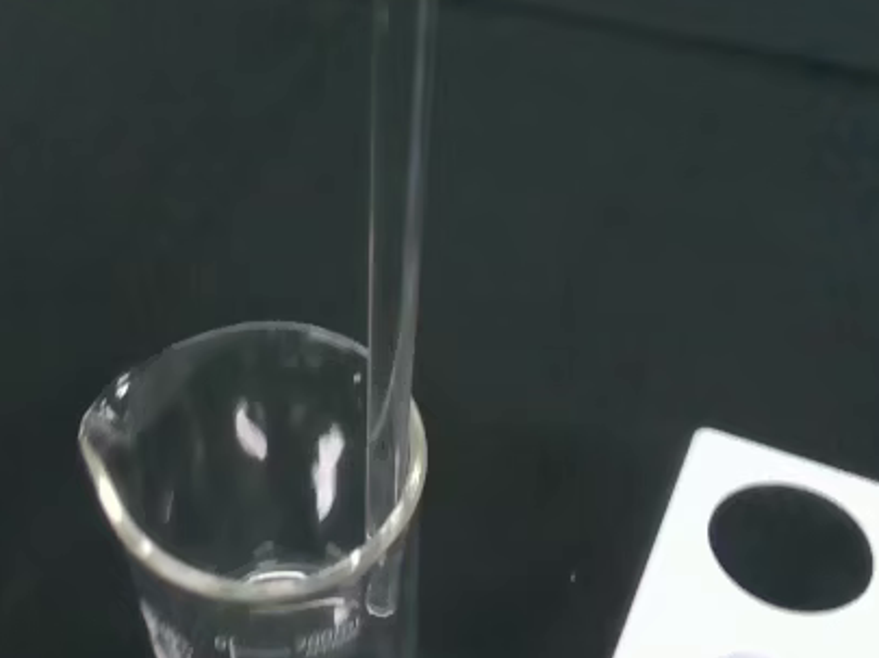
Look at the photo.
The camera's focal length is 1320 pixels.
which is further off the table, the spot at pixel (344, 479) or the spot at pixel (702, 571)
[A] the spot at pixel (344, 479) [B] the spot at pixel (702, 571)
B
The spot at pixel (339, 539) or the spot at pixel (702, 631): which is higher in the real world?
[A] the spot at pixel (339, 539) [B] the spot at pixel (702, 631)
B
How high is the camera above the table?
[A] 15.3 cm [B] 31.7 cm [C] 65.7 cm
B
